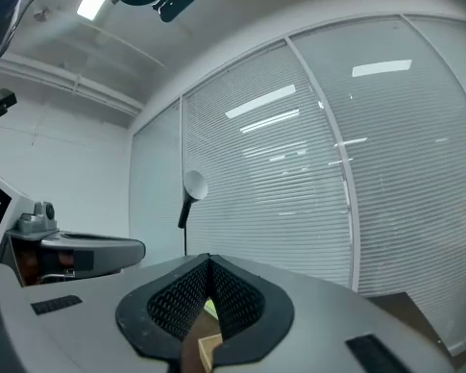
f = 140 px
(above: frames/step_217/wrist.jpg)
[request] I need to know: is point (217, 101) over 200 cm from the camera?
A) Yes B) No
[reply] B)
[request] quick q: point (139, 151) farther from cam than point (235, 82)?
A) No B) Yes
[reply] B)
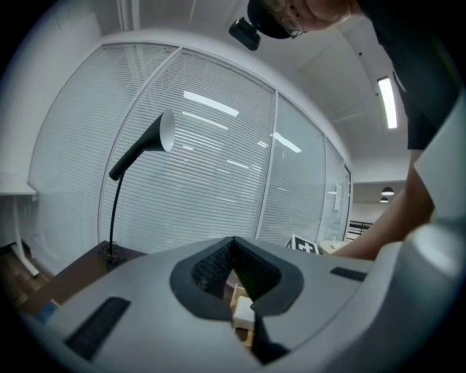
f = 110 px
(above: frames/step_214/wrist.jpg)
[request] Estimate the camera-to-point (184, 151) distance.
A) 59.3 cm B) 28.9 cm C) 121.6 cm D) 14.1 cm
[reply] A)
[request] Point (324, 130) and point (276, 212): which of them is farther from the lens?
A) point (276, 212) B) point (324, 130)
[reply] B)
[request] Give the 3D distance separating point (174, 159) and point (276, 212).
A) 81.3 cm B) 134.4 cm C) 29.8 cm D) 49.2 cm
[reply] A)
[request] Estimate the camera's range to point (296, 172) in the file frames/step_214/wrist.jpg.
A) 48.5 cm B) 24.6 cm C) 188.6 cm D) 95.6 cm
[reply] D)
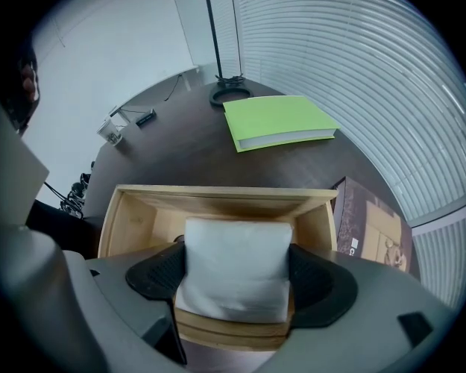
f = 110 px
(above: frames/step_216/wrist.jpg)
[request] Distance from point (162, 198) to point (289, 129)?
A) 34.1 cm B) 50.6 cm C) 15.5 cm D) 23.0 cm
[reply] D)
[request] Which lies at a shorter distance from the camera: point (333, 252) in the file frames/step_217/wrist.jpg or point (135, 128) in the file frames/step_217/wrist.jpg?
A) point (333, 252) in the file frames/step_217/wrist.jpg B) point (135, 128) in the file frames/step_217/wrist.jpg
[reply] A)
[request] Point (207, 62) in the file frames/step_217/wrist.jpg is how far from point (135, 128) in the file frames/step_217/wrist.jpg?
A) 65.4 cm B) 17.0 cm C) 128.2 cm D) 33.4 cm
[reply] C)
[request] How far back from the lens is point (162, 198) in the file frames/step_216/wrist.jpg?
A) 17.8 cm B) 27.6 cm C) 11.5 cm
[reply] C)
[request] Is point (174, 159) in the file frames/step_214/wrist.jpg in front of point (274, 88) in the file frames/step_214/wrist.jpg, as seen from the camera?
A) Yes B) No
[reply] A)
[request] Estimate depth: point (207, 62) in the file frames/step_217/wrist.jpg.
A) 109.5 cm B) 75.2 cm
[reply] A)
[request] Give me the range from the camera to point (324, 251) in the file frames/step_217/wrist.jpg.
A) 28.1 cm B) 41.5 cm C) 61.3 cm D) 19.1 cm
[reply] C)
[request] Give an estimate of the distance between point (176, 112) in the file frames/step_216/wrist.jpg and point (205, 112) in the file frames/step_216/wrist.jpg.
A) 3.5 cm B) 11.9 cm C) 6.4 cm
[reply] B)
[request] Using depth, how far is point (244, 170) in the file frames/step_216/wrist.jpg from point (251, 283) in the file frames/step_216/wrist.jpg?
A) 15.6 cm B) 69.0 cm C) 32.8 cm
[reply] A)
